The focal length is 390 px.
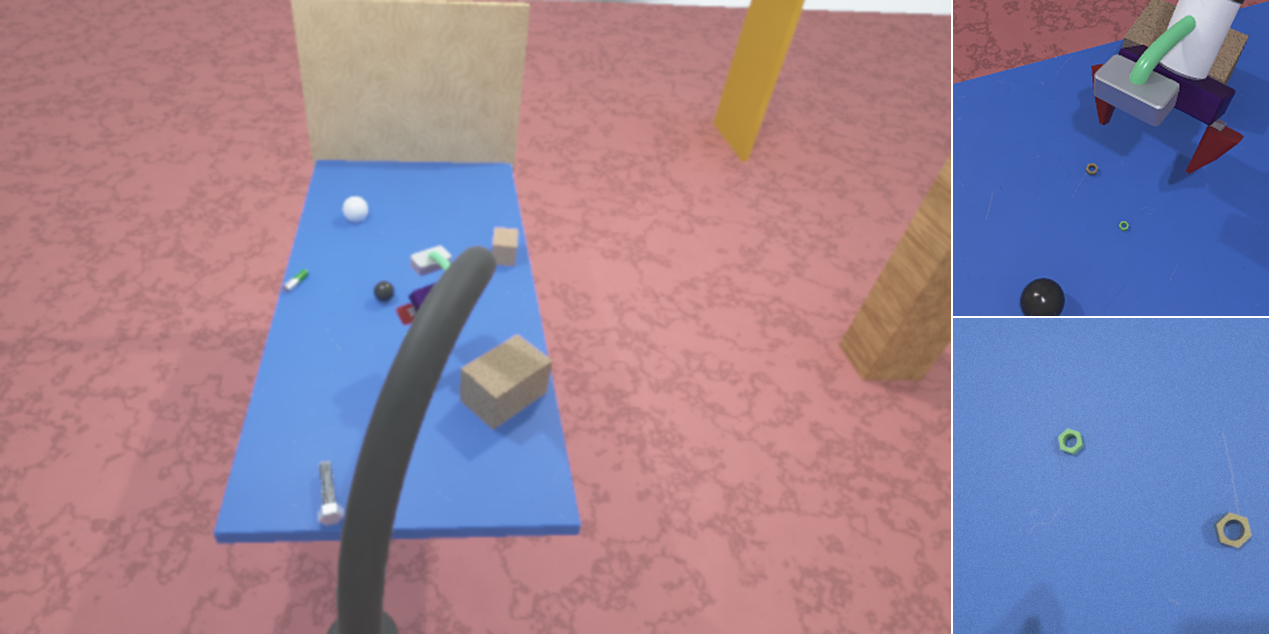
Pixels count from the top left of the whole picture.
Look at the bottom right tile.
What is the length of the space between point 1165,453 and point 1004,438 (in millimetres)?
73

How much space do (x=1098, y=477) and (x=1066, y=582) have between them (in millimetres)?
48

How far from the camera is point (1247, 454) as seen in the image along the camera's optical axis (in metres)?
0.170

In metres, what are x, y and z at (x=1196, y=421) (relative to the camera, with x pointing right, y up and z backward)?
(0.038, 0.024, -0.173)

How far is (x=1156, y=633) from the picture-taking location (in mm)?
165

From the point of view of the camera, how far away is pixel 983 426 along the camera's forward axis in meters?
0.179

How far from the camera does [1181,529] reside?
0.169m

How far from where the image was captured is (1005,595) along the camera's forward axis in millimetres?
171

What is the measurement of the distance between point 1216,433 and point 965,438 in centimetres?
11.4

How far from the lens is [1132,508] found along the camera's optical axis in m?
0.171

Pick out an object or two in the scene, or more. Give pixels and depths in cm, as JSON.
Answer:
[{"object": "nut", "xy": [1065, 436], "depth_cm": 17.3}]

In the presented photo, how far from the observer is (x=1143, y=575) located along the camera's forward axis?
16.8cm

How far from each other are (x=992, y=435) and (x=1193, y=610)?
4.63 inches

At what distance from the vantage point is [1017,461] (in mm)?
177

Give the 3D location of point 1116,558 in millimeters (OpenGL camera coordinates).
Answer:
(2, -36, -170)
